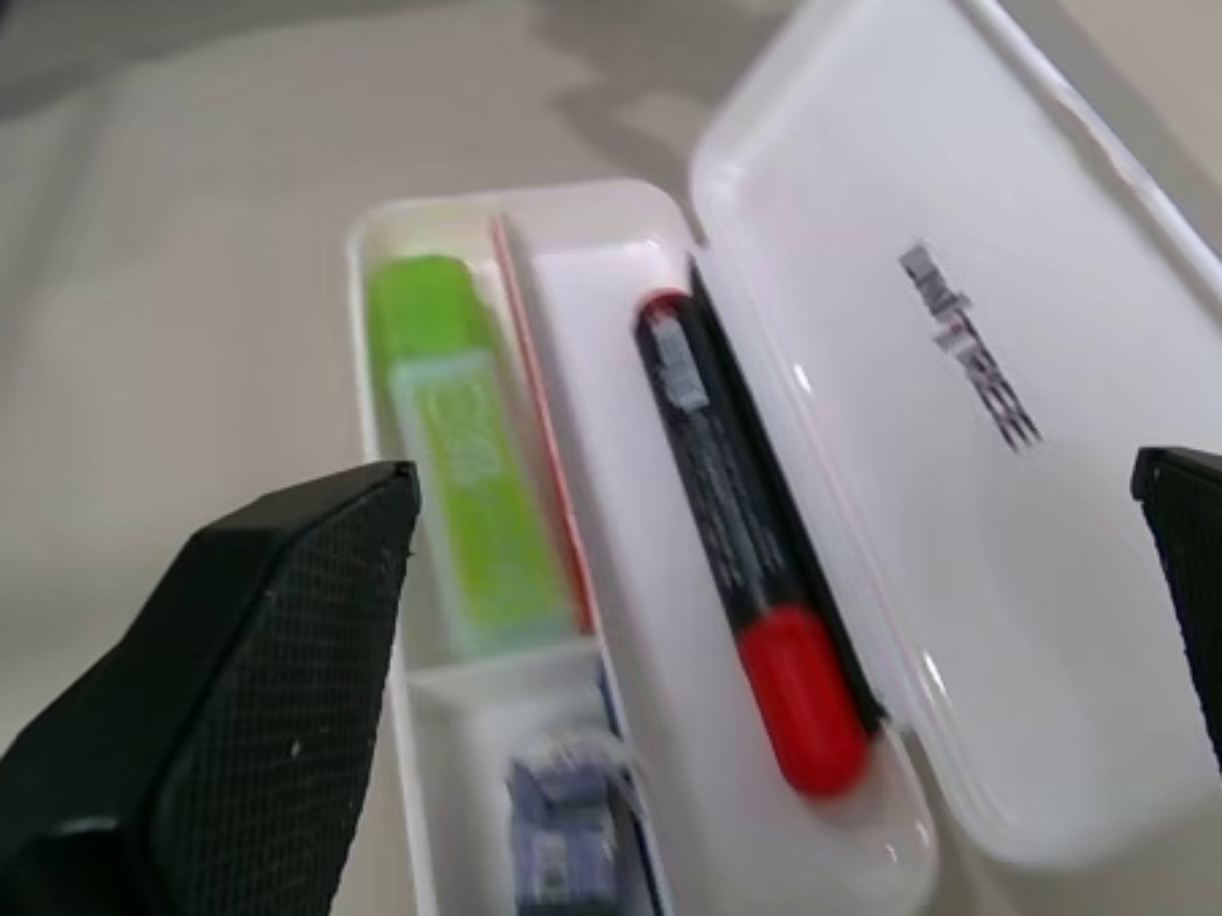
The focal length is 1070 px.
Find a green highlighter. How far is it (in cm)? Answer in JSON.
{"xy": [434, 340], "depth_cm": 24.6}
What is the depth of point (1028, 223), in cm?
20.9
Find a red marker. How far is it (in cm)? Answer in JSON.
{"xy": [803, 697], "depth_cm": 19.4}
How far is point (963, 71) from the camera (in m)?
0.233
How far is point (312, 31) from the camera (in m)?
0.368
